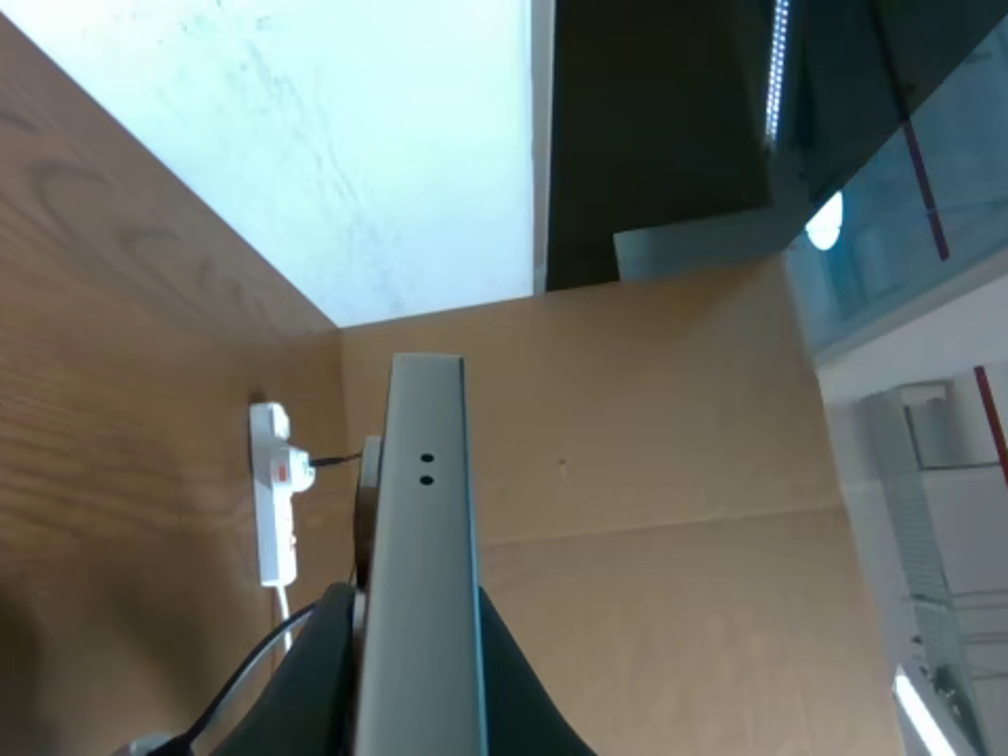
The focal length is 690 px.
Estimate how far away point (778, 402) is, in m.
1.063
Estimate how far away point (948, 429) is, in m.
2.856
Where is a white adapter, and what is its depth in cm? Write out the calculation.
Pixel: (282, 463)
Opposite edges: (277, 404), (291, 582)
Apparent size = √((291 - 277)² + (582 - 404)²) = 179 px
Physical size ≈ 20.7 cm
Depth = focal length · physical size / apparent size = 690 · 20.7 / 179 = 79.8 cm
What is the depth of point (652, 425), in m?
1.098
